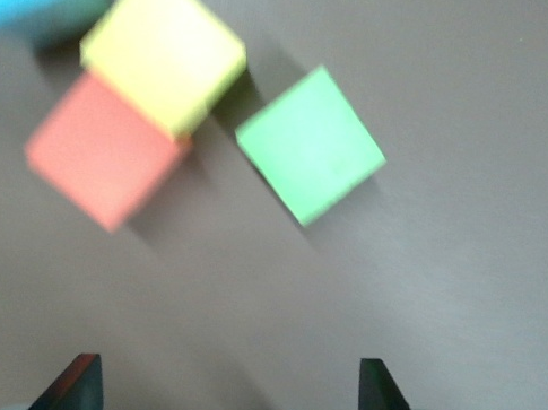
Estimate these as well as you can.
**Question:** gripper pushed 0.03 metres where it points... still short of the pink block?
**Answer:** yes

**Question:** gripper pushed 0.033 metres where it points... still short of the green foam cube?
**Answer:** yes

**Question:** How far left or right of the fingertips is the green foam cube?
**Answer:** right by 0.037 metres

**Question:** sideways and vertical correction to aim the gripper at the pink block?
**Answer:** left by 0.078 metres, up by 0.091 metres

